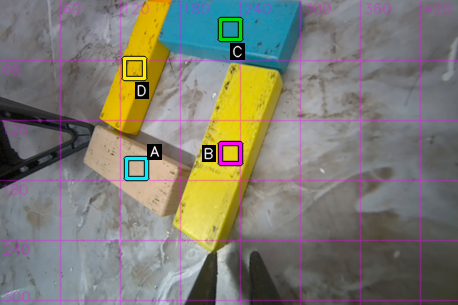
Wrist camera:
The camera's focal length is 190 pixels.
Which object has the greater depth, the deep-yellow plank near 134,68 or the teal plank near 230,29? It's the deep-yellow plank.
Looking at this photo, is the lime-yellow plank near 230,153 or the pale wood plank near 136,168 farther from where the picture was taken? It would be the pale wood plank.
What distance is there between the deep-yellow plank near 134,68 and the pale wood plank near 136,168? Looks like 2.7 inches.
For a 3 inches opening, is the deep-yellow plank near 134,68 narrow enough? yes
